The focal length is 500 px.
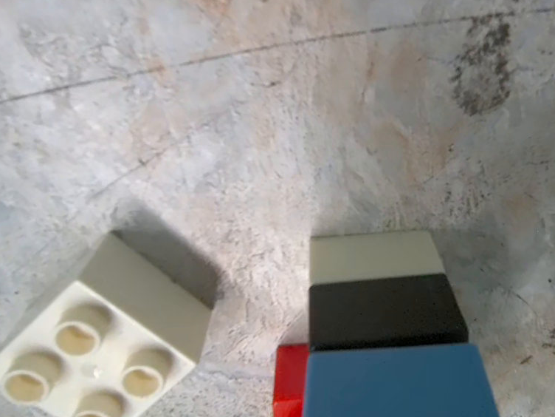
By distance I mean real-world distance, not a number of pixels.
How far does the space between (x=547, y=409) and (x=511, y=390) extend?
18 mm

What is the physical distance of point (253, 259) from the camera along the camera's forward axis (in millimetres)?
133

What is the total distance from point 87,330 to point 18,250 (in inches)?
1.27

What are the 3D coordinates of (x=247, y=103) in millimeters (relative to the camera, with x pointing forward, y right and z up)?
(115, -5, 22)

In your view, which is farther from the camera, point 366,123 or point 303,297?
point 303,297

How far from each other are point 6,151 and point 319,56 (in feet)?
0.228

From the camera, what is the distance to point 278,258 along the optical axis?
0.132 m

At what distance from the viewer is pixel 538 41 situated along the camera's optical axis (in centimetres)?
10.5

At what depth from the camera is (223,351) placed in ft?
0.477

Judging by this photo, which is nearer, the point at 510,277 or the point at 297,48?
the point at 297,48

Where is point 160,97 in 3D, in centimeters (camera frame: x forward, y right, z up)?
(11.6, -2.4, 2.3)

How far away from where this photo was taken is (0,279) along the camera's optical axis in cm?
13.7

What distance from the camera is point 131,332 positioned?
11.8 centimetres

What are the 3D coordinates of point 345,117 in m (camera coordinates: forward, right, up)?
(0.116, 0.017, 0.020)

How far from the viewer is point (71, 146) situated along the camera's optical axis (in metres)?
0.121

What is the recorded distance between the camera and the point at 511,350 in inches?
5.66

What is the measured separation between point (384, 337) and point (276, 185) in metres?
0.043

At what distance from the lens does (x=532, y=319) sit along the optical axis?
13.9cm

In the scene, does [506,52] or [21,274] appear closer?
[506,52]
